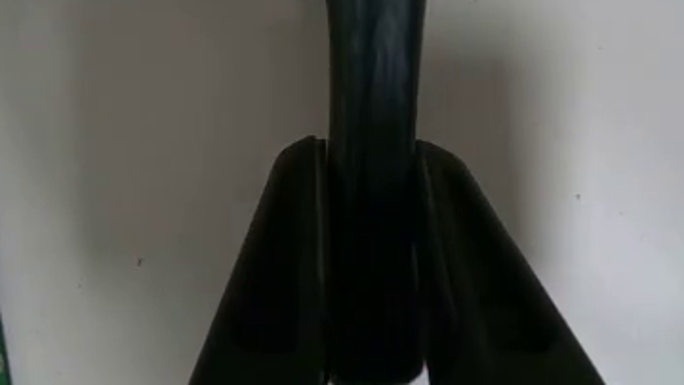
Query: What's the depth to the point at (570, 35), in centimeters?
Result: 14.7
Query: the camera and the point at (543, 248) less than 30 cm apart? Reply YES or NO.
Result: YES
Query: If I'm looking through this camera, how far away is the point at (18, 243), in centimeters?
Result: 15.7
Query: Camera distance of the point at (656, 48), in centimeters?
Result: 14.9
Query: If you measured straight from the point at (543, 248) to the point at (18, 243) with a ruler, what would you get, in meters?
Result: 0.134
